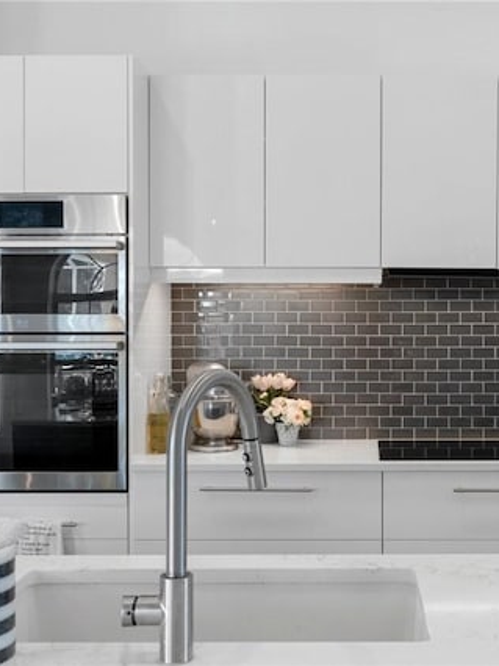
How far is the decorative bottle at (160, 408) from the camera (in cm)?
312.9
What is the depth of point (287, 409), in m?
3.324
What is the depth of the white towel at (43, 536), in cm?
284.8
